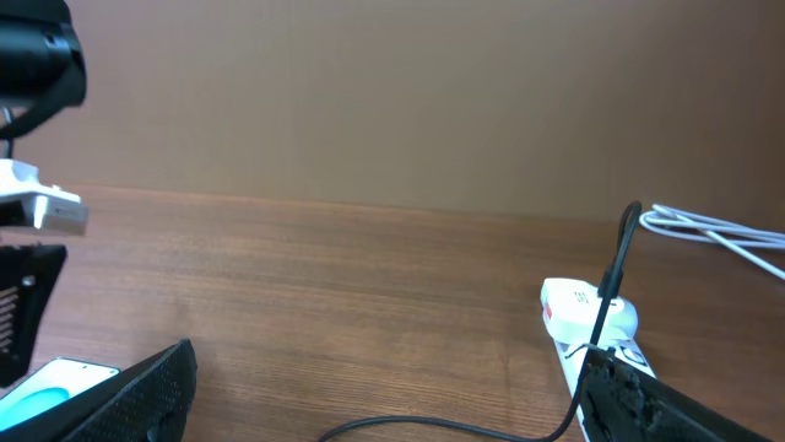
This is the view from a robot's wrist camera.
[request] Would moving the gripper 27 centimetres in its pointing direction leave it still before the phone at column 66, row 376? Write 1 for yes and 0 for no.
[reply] 0
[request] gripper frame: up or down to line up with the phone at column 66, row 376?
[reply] down
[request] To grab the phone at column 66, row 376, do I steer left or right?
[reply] left
